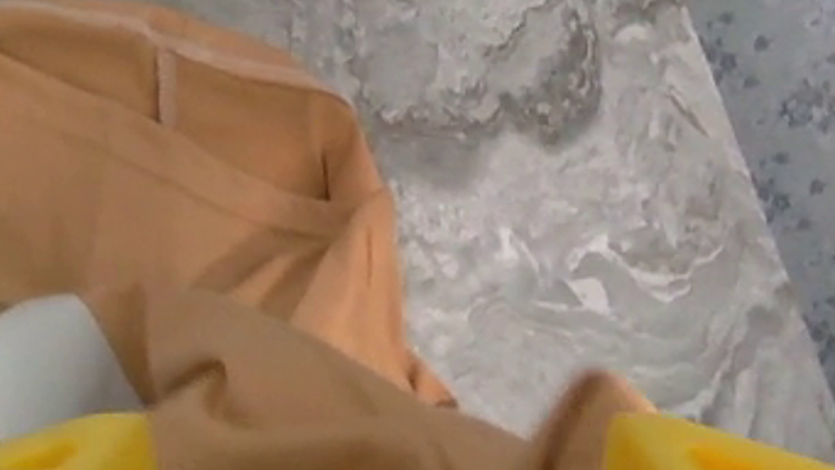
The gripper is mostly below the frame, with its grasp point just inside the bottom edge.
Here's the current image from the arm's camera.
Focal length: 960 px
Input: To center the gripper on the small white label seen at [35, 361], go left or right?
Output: left
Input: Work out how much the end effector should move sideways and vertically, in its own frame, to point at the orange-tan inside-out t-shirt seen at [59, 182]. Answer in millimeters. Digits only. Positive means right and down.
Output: -110, 96
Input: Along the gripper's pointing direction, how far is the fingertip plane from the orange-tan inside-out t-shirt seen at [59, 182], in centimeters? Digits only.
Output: 22.0
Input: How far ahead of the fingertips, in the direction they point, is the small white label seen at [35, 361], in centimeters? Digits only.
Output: 13.9
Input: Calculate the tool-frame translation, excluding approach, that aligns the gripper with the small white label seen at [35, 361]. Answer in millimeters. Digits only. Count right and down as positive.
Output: -94, 106
